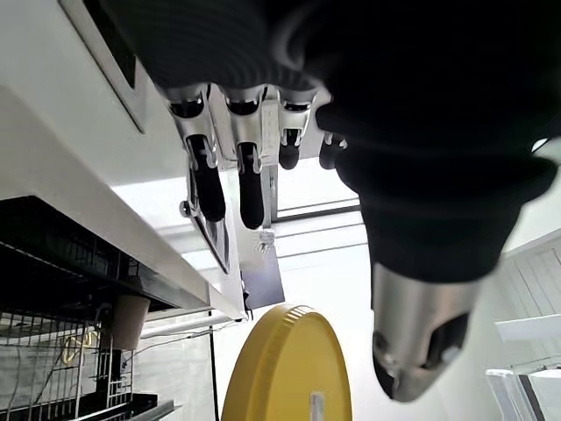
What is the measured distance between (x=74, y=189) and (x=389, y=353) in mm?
183

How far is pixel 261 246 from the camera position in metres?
1.15

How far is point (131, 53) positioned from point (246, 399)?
25.2 cm

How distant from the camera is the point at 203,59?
6.7 cm

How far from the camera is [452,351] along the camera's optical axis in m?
0.08

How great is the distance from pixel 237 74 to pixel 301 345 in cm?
28.5

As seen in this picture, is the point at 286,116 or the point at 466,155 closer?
the point at 466,155

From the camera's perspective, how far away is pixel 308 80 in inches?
2.63

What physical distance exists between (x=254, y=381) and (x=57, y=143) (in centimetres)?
18.5

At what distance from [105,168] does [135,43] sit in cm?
11.2

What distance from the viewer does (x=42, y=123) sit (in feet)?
0.39

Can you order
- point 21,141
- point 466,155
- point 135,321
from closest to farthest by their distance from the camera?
1. point 466,155
2. point 21,141
3. point 135,321

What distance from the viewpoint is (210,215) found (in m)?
0.15

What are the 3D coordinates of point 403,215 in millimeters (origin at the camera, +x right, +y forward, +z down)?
(26, 61, -2)

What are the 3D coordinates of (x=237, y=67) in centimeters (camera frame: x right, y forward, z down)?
(-1.1, 6.7, -3.8)

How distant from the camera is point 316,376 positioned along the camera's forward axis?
0.32m

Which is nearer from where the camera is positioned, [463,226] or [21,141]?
[463,226]

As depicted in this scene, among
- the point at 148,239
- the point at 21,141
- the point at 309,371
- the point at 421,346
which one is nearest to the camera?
the point at 421,346

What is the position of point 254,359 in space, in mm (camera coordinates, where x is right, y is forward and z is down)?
(-23, 207, 100)

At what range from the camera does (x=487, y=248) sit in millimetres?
61

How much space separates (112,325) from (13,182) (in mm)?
587

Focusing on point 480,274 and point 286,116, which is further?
point 286,116

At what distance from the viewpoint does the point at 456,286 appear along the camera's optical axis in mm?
67
